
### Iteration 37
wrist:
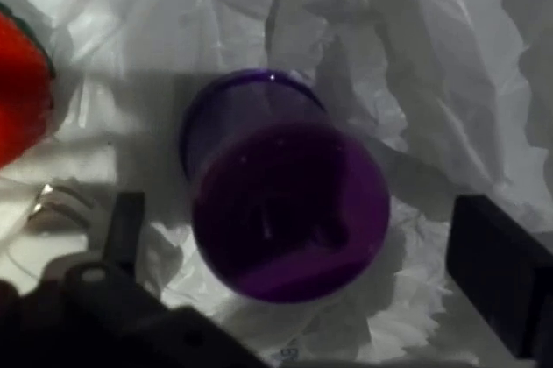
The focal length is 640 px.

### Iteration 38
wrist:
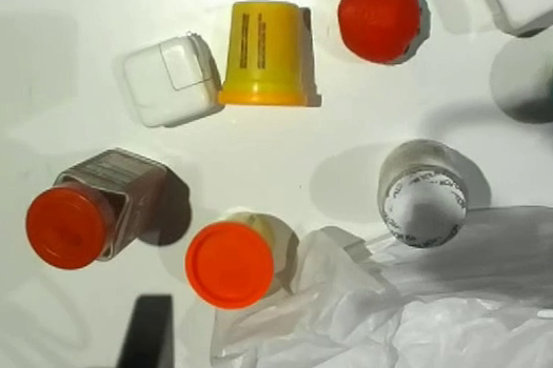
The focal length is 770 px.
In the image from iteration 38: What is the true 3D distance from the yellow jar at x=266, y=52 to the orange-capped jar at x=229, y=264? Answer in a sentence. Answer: A string stretched from the yellow jar at x=266, y=52 to the orange-capped jar at x=229, y=264 would measure 0.121 metres.
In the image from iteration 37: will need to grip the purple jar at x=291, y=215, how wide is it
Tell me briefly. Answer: The purple jar at x=291, y=215 has a width of 0.042 metres.
